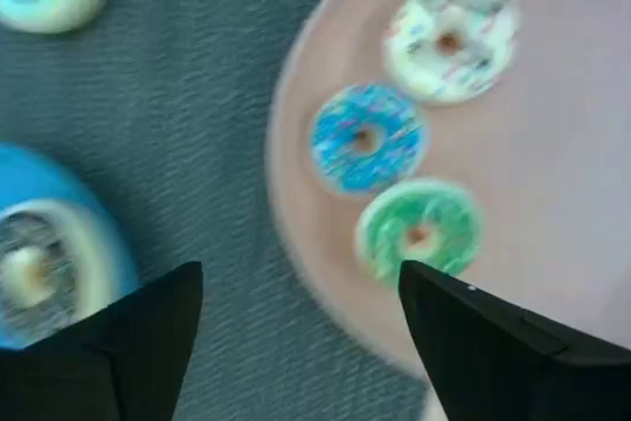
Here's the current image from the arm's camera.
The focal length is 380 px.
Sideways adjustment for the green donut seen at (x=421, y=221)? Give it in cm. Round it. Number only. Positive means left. -4
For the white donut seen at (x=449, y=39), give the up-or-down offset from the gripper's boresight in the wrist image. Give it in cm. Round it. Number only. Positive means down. -7
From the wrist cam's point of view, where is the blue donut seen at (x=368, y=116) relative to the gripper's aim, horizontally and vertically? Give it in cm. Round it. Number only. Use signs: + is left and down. (-3, -4)
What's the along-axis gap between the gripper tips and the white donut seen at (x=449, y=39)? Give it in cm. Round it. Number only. 5
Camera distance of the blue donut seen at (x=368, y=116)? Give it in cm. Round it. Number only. 14
